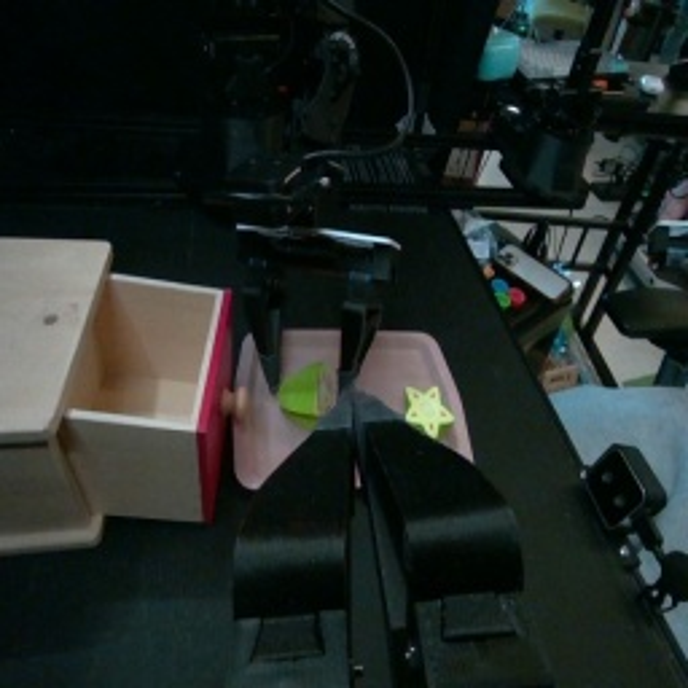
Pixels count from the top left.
need distance the spot at pixel <151, 361> to the star slice at <423, 412>
25 cm.
Length of the straight line joining the spot at pixel <4, 345> and the spot at pixel <20, 380>?
3 cm.
Estimate the distance from the camera to the star slice at <423, 412>.
40 cm.
